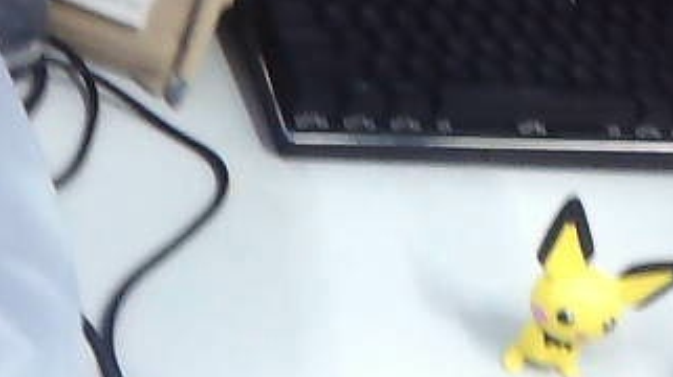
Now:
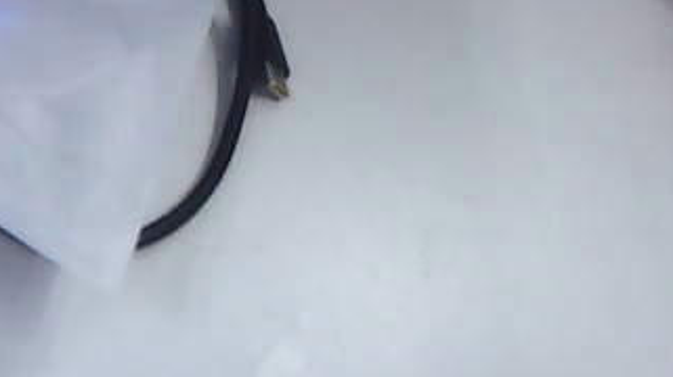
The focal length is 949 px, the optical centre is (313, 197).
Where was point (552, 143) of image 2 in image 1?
out of view
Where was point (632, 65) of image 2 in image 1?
out of view
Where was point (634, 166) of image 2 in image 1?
out of view
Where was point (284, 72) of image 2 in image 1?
out of view
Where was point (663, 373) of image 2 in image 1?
out of view
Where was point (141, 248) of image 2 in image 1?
out of view
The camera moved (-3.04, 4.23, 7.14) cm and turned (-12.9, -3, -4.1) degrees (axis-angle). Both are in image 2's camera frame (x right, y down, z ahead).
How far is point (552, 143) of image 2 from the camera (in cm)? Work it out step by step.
Same point in image 1: out of view, so can't triangulate
Depth by eye ≈ 25.5 cm
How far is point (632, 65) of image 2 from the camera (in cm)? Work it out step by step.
Same point in image 1: out of view, so can't triangulate
Depth by eye ≈ 28.3 cm
